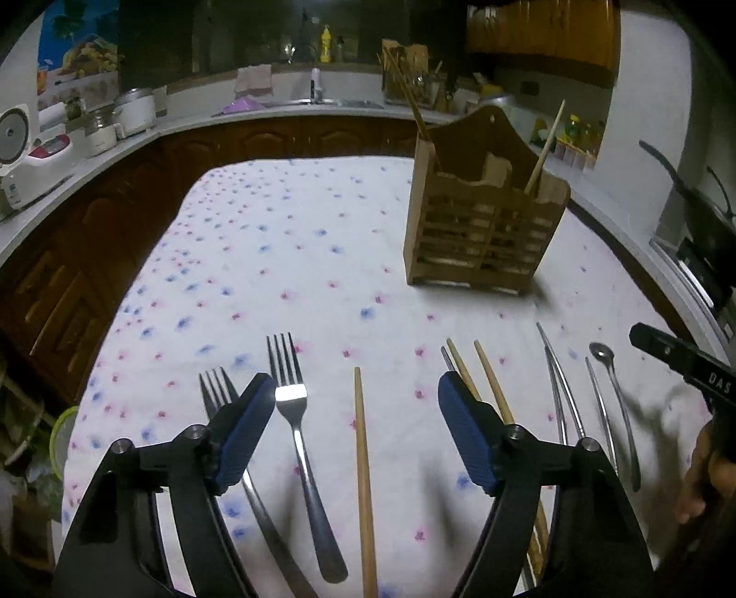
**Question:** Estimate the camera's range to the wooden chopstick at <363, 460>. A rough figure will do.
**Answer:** 158mm.

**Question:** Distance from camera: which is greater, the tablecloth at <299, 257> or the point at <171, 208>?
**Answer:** The point at <171, 208>.

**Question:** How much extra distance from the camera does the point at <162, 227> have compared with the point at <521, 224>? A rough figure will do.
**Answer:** 892mm.

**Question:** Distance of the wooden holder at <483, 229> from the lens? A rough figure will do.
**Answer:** 232mm.

